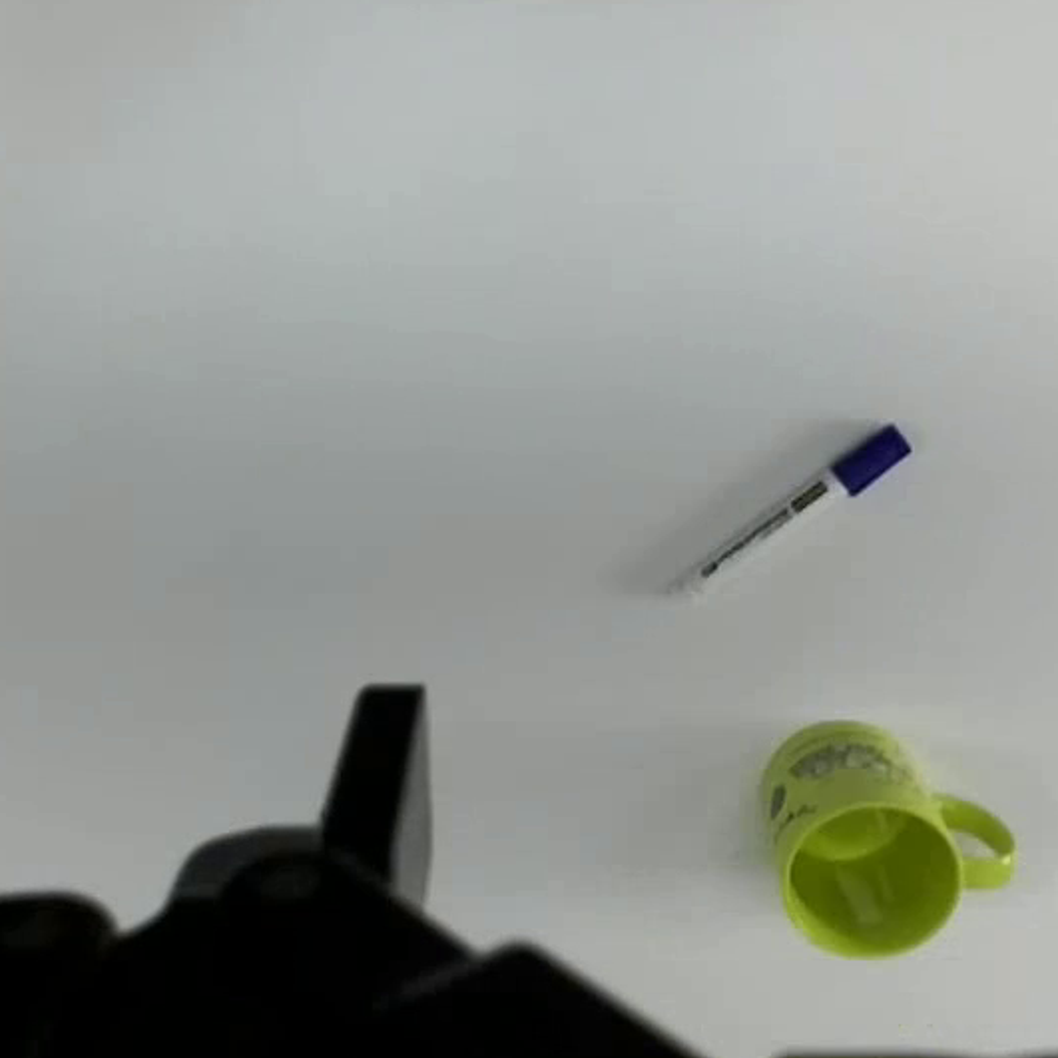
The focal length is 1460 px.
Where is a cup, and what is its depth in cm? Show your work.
Location: (879, 873)
Edges: (765, 771), (949, 914)
Size in pixels = sqrt((949 - 765)^2 + (914 - 771)^2) = 233 px
Real size: about 11.2 cm
Depth = focal length * real size / size in pixels = 1460 * 11.2 / 233 = 70.2 cm
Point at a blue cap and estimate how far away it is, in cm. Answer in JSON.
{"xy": [871, 459], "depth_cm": 71.3}
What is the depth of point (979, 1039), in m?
0.831
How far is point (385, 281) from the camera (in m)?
0.703
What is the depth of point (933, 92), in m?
0.670
